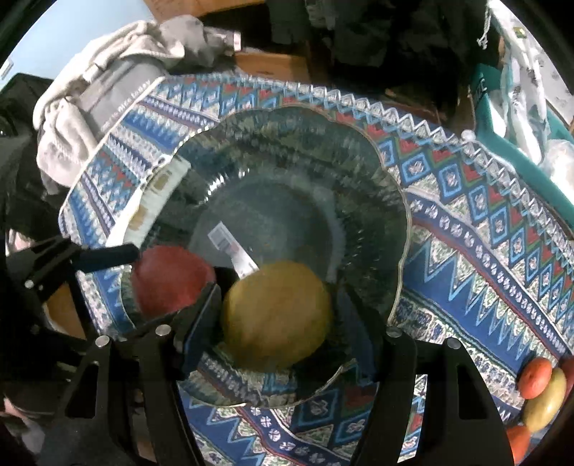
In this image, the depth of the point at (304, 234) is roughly 184 mm.
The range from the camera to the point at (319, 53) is 494 mm.
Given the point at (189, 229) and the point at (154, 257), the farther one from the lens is the point at (189, 229).
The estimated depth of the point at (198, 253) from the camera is 210 mm.
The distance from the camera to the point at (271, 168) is 212 mm.
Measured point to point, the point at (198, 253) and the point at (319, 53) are 655 mm apart.
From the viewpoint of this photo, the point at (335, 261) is 164 mm away.
